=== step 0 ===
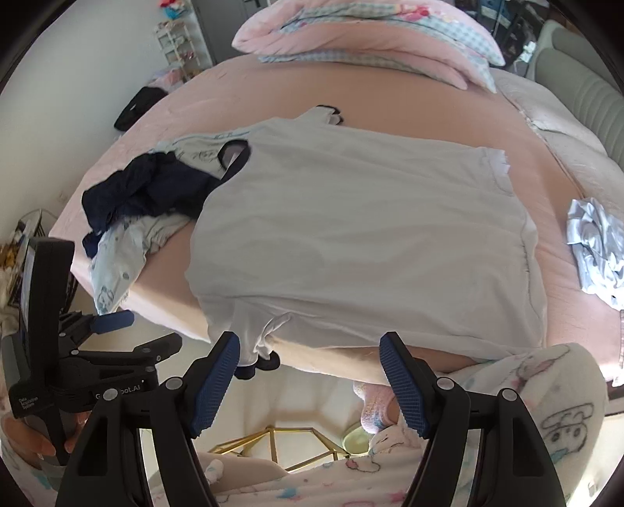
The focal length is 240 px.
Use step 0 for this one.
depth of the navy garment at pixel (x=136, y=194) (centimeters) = 28
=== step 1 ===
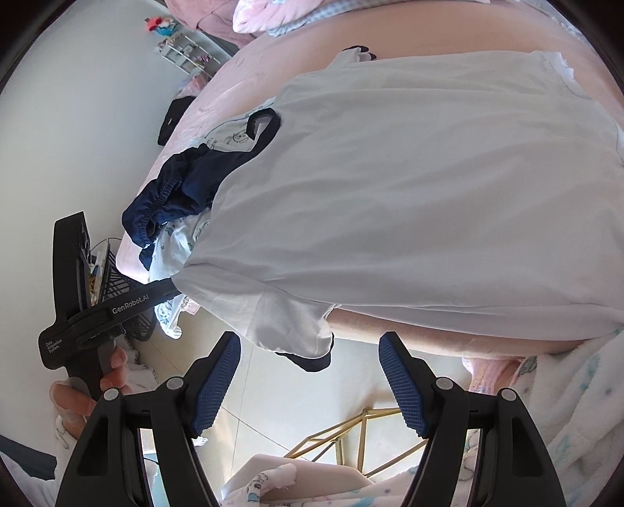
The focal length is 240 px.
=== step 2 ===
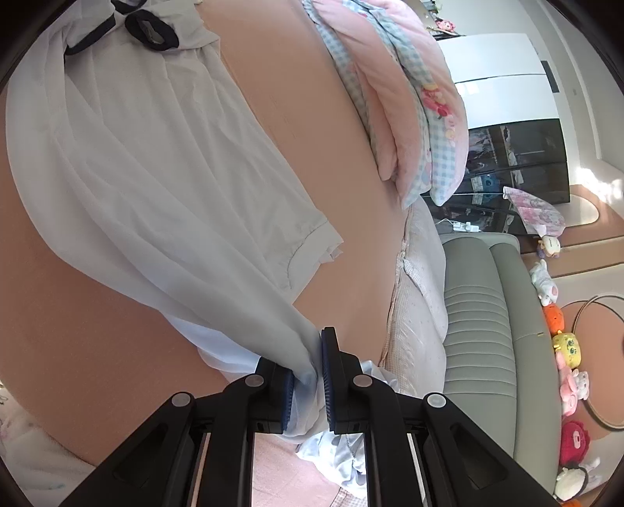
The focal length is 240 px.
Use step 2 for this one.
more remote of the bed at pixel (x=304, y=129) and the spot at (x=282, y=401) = bed at pixel (x=304, y=129)
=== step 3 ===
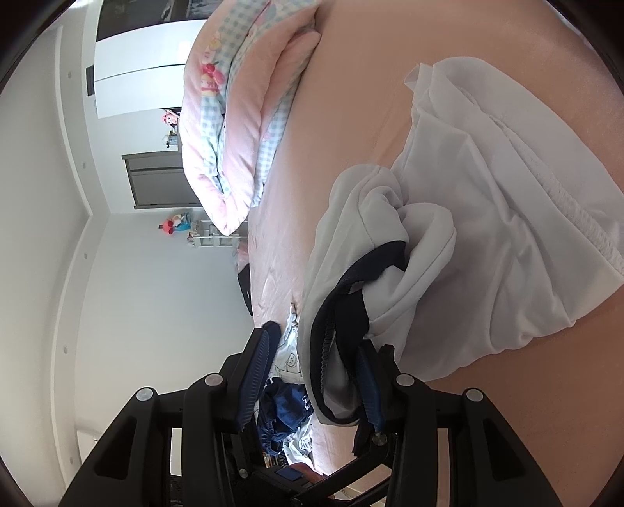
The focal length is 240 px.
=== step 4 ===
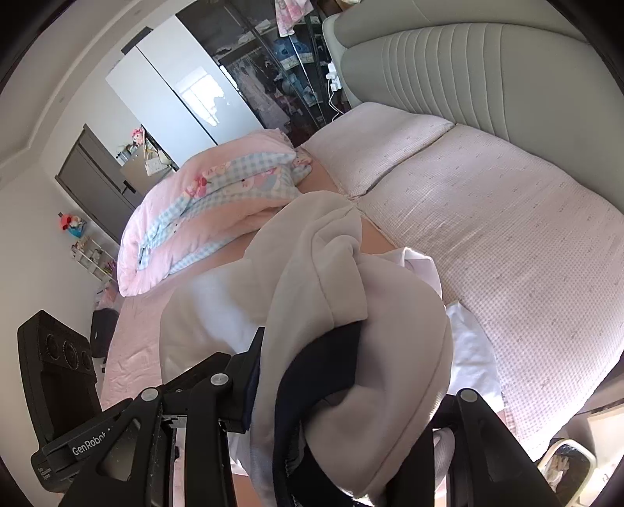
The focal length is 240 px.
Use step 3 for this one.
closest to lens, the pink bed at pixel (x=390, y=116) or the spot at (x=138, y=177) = pink bed at pixel (x=390, y=116)
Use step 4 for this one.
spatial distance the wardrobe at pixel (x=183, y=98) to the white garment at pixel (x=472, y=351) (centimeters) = 210
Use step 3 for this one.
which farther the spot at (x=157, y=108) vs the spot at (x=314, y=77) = spot at (x=157, y=108)
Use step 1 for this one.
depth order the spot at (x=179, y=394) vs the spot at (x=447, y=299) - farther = spot at (x=447, y=299)
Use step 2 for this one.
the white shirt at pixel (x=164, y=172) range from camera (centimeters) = 15
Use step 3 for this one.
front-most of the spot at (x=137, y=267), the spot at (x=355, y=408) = spot at (x=355, y=408)
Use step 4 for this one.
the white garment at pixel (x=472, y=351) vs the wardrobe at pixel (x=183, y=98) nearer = white garment
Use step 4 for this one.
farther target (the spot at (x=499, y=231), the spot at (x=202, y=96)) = spot at (x=202, y=96)
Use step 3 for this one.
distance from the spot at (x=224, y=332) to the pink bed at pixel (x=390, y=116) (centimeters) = 228
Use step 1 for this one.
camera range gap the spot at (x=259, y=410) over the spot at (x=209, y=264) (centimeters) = 50
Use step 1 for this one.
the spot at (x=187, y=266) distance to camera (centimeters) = 21
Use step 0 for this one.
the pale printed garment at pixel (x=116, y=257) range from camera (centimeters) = 26
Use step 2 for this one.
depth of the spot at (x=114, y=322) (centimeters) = 11
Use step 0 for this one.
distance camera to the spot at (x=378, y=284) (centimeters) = 22
